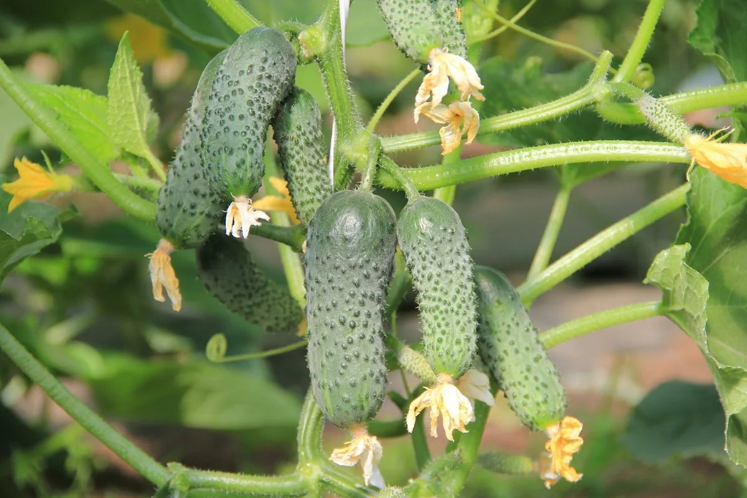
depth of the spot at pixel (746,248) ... 67.7 centimeters
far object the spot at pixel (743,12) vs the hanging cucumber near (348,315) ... the spot at pixel (743,12)
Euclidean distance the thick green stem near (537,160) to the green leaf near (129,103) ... 19.8 centimeters
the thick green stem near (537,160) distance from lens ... 59.2 centimeters
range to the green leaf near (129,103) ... 66.5 centimeters
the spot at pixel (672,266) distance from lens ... 61.7 centimeters
